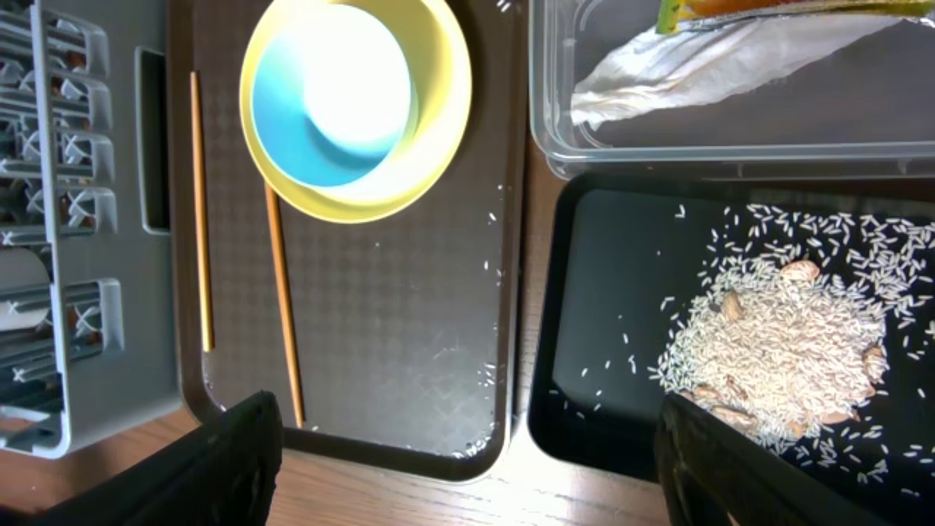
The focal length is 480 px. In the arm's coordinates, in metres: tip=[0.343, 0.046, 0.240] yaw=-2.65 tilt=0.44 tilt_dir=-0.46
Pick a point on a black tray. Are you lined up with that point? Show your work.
Black tray: pixel (611, 279)
Where the gripper would land: (557, 284)
Offset right in the picture ≈ 0.036 m
Offset up in the picture ≈ 0.004 m
Picture right, in the arm's axes = (cos(yaw), sin(yaw)) = (cos(-2.65), sin(-2.65)) = (-0.882, -0.472)
Picture up, in the arm's axes = (-sin(yaw), cos(yaw)) = (0.472, -0.882)
Move = offset right * picture right + offset up * picture up = 0.036 * (-0.882, -0.472) + 0.004 * (0.472, -0.882) = (-0.030, -0.021) m
Target = tip + move = (0.343, 0.046) + (-0.030, -0.021) = (0.313, 0.025) m
Distance to move = sqrt((-0.030)^2 + (-0.021)^2) = 0.037 m
Lined up (within 0.02 m)? 0.037 >= 0.02, so no
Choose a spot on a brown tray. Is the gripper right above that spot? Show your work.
Brown tray: pixel (403, 311)
Where the gripper would land: (557, 284)
Offset right in the picture ≈ -0.116 m
Offset up in the picture ≈ -0.026 m
Picture right, in the arm's axes = (cos(yaw), sin(yaw)) = (cos(-2.65), sin(-2.65)) = (-0.882, -0.472)
Picture up, in the arm's axes = (-sin(yaw), cos(yaw)) = (0.472, -0.882)
Move = offset right * picture right + offset up * picture up = -0.116 * (-0.882, -0.472) + (-0.026) * (0.472, -0.882) = (0.090, 0.078) m
Target = tip + move = (0.343, 0.046) + (0.090, 0.078) = (0.433, 0.124) m
Distance to move = sqrt(0.090^2 + 0.078^2) = 0.119 m
Lined up (within 0.02 m)? 0.119 >= 0.02, so no
